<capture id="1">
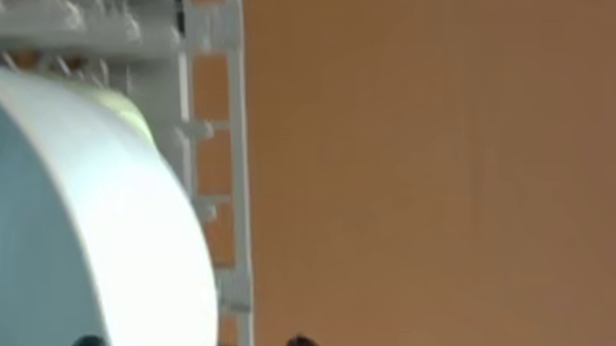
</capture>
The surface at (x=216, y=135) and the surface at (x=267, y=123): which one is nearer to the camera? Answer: surface at (x=216, y=135)
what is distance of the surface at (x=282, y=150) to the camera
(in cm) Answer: 58.9
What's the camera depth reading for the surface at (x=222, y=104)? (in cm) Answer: 43.5
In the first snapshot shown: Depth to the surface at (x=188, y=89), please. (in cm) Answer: 42.9
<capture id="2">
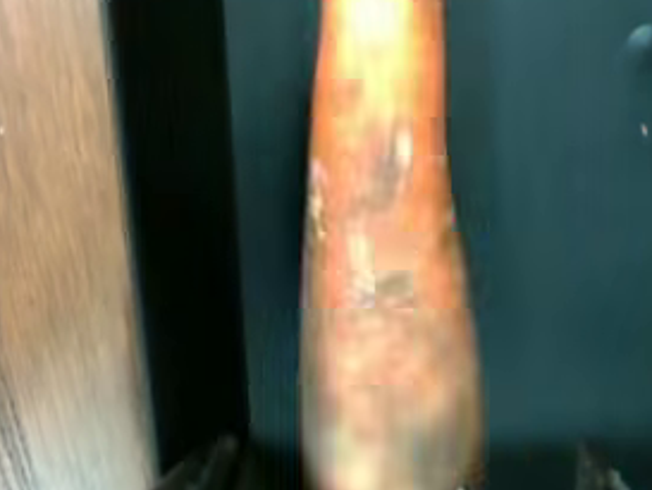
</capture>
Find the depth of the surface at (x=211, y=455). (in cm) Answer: 8.9
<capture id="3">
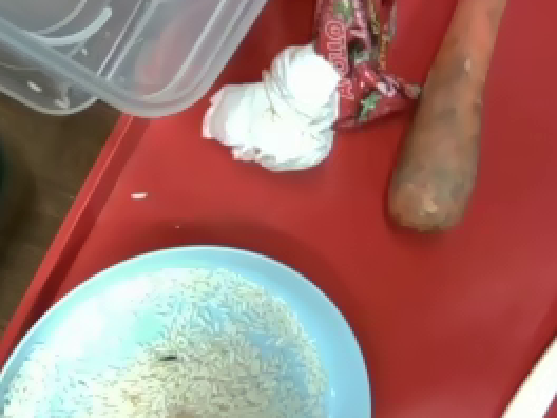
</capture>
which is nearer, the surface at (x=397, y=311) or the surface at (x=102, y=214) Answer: surface at (x=102, y=214)
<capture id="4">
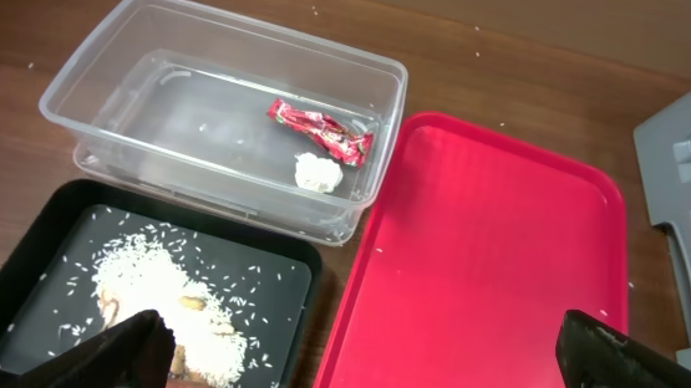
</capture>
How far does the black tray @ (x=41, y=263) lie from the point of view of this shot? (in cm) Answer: 39.6
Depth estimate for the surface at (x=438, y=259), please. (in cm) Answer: 44.5
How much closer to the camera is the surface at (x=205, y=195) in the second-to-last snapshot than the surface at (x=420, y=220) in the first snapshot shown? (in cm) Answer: 27.7
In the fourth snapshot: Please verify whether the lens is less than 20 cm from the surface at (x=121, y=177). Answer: no
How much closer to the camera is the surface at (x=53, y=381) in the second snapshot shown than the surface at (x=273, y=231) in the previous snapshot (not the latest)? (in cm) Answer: 14.3
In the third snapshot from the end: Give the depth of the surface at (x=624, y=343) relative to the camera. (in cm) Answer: 17.0
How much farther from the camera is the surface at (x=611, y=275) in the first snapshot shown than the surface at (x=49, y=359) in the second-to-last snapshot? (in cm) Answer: 29.5
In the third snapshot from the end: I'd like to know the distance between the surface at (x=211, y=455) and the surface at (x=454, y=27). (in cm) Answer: 9.6
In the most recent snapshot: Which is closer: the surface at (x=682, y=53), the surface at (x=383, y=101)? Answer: surface at (x=383, y=101)
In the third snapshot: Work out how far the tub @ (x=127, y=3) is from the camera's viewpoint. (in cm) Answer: 27.5
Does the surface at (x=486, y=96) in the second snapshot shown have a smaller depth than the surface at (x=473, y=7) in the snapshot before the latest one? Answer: yes
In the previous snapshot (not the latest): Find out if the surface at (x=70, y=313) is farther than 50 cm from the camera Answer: no
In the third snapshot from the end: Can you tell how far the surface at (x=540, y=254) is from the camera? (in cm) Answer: 16.3
